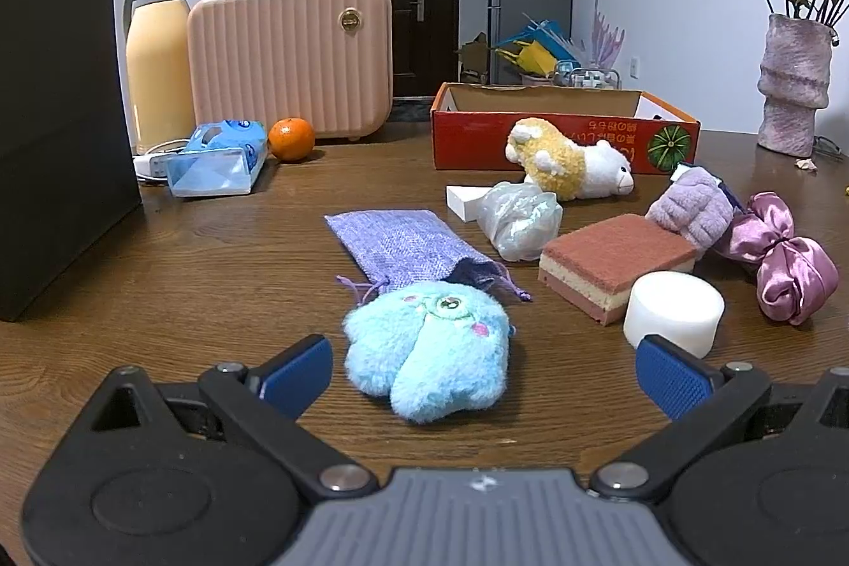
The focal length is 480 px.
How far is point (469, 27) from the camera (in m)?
4.614
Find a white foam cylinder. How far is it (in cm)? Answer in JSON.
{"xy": [674, 312], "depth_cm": 25.3}
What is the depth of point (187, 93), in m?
0.622
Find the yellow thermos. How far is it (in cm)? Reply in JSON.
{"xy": [157, 57], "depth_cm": 57.0}
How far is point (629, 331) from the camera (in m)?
0.274
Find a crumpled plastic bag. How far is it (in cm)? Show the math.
Position in the image: (521, 220)
Edges: (476, 220), (559, 224)
Span in pixels = sqrt((559 - 476)**2 + (224 - 220)**2) = 83 px
Actual span ~ 6.4 cm
Distance from the camera = focal length * actual span / span in pixels = 480 * 6.4 / 83 = 37.0 cm
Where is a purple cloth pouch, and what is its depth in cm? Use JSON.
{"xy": [406, 245], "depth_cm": 31.0}
